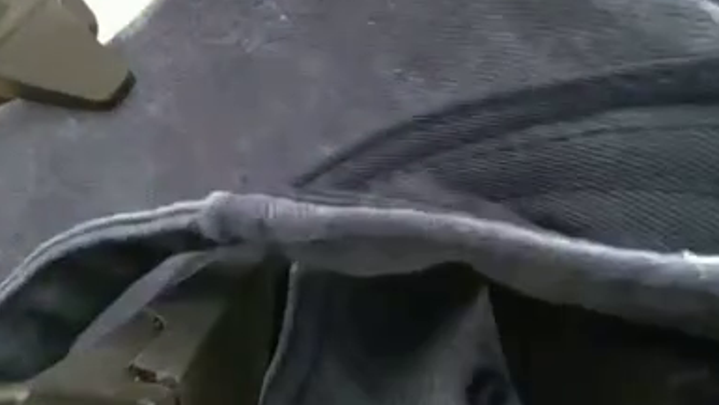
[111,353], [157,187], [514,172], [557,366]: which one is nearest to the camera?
[111,353]

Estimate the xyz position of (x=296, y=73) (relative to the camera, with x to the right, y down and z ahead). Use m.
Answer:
(-0.014, -0.028, 0.131)

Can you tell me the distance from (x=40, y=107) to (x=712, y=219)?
5.89 inches

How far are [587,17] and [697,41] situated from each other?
0.056ft

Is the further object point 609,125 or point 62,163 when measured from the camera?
point 62,163

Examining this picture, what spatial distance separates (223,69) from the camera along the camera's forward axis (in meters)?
0.14

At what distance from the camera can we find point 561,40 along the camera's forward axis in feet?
0.34

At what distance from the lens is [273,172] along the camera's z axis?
132 millimetres

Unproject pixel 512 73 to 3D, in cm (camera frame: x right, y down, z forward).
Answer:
(2.7, -2.3, 10.7)

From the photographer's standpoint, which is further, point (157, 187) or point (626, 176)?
point (157, 187)

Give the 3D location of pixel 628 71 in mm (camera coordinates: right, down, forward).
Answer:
(43, -21, 97)

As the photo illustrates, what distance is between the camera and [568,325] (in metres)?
0.08

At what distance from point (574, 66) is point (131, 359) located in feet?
0.27

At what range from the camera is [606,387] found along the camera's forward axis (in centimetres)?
7.3

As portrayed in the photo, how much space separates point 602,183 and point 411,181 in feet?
0.11

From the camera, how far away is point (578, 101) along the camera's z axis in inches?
3.92

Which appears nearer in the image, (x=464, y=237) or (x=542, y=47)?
(x=464, y=237)

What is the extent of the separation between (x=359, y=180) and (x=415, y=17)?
0.111ft

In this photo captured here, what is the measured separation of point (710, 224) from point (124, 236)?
0.09 meters

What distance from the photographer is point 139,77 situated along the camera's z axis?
15.2cm

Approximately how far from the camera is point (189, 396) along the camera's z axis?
63 millimetres

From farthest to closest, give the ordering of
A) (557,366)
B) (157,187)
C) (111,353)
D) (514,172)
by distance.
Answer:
1. (157,187)
2. (514,172)
3. (557,366)
4. (111,353)

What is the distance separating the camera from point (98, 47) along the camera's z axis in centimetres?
15.2
